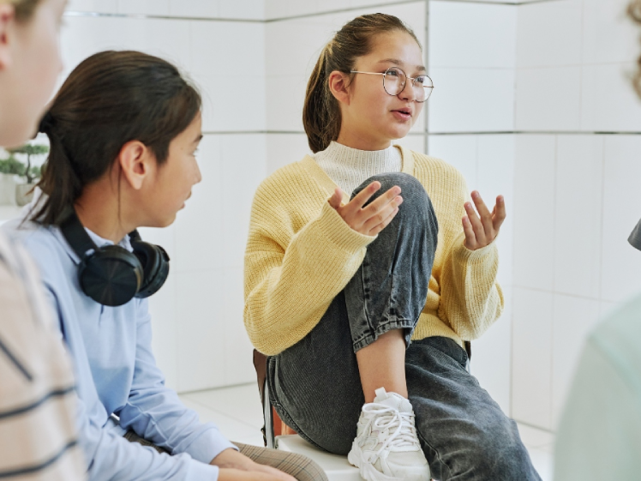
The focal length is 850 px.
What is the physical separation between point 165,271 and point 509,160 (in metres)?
1.82

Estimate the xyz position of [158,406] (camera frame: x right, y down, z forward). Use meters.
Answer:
(-0.28, 0.28, 1.45)

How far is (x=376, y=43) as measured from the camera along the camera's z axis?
6.16ft

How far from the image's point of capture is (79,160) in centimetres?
129

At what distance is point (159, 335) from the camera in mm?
3346

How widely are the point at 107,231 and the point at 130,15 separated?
2.07m

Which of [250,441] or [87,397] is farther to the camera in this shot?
[250,441]

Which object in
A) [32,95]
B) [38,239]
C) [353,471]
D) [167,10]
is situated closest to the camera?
[32,95]

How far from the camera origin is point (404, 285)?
5.12 feet

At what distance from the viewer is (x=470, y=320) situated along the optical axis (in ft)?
5.82

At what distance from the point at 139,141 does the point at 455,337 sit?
83 cm

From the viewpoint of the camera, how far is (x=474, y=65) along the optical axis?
2.81 metres

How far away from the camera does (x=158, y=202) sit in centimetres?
134

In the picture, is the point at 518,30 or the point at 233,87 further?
the point at 233,87

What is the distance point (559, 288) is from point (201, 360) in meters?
1.46

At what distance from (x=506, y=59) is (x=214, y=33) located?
116 centimetres

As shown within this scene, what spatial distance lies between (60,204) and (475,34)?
1.87 metres

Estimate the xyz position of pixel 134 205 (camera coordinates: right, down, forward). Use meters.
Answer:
(-0.29, -0.06, 1.32)

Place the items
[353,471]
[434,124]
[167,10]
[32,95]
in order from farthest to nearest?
[167,10], [434,124], [353,471], [32,95]

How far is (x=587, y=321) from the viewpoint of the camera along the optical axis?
2.76 m

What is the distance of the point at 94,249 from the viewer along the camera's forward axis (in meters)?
1.26

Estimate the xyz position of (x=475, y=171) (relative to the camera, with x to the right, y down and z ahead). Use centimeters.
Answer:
(52, -23, 286)

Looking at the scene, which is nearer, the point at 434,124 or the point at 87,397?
the point at 87,397
